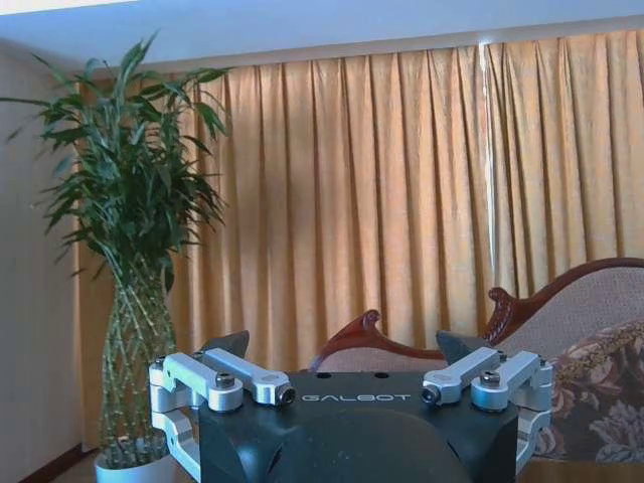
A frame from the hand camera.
How much more depth does point (301, 298) have than the plant at (136, 201) (cm)?
Answer: 73 centimetres.
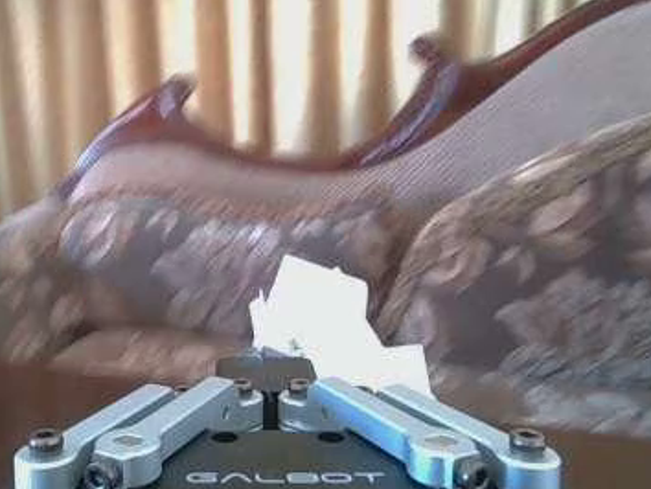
How much more depth does point (328, 127) have than point (473, 274) (cm)?
Answer: 84 centimetres.
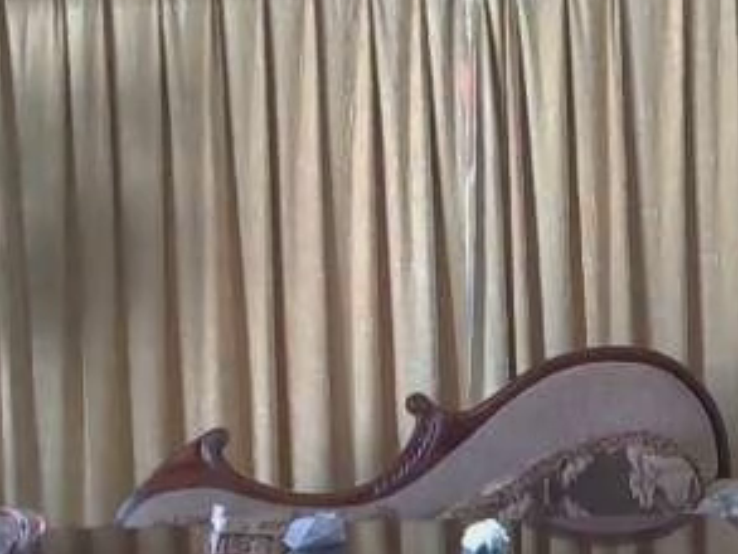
How much more depth does point (452, 187) have than point (525, 477) (cm)?
Answer: 89 centimetres.
